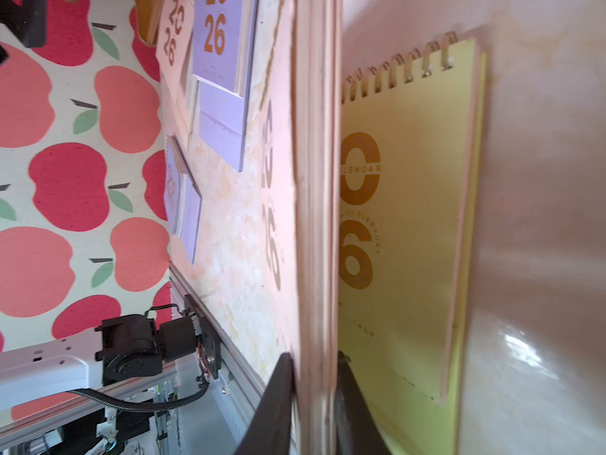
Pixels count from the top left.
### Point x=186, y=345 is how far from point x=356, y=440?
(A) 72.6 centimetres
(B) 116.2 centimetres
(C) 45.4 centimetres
(C)

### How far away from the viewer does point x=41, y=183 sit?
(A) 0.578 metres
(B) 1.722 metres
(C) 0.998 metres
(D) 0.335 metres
(A)

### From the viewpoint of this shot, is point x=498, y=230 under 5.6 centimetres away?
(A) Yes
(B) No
(B)

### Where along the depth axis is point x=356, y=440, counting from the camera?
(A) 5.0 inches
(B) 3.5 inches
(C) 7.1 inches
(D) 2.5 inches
(D)

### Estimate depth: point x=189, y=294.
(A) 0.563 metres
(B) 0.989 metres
(A)

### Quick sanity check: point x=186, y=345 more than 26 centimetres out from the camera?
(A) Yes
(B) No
(A)

